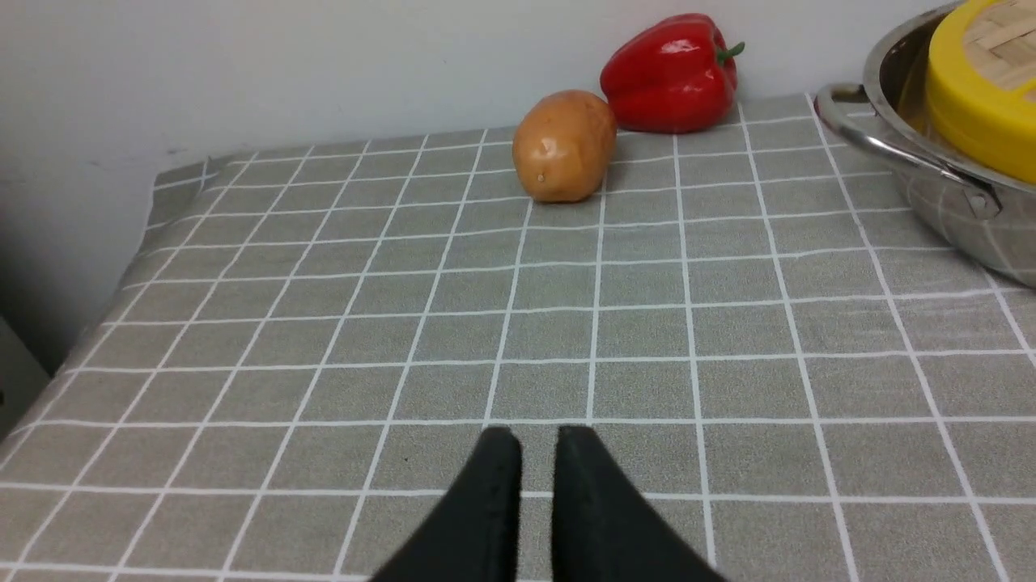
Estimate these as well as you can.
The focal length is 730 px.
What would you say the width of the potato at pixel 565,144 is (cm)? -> 6.4
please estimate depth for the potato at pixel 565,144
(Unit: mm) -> 428
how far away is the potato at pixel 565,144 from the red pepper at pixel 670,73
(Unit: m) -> 0.103
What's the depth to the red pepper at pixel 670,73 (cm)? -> 47.7
